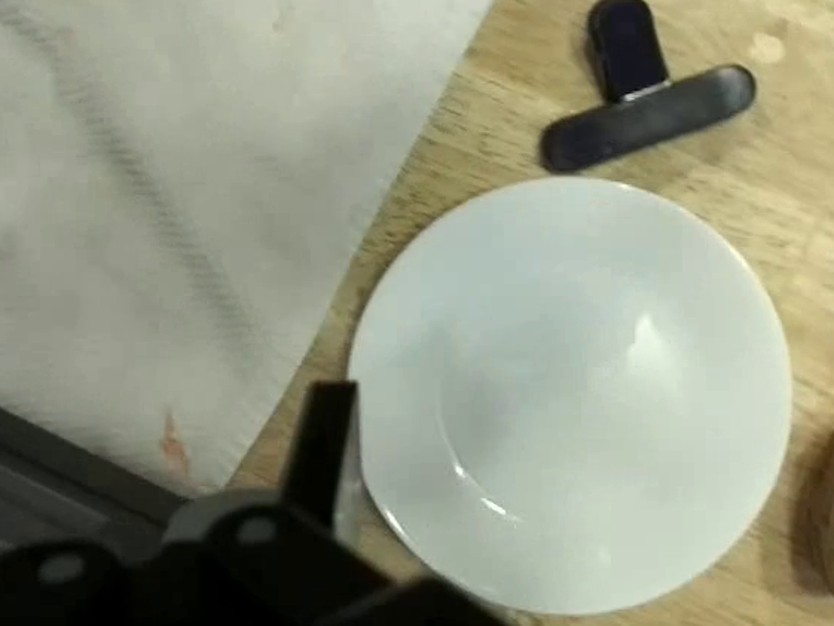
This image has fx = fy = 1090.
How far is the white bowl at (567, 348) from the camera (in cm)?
42.7
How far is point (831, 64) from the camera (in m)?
0.421
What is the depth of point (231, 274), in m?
0.446
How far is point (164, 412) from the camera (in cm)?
45.0
